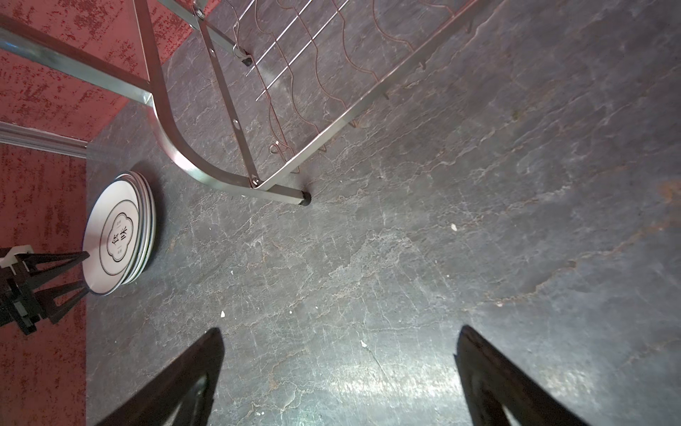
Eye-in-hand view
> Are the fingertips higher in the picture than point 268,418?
Yes.
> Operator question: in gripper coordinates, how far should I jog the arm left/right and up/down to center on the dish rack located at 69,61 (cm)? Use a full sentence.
In the tool frame, pointing the fingers straight at the dish rack located at 69,61 calls for a shift of 16.2 centimeters to the left and 9.8 centimeters up.
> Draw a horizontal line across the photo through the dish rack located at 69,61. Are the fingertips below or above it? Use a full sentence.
In the photo, the fingertips are below the dish rack located at 69,61.
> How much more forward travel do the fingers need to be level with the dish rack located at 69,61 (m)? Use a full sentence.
For the fingertips to be even with the dish rack located at 69,61, the arm must advance 0.101 meters.
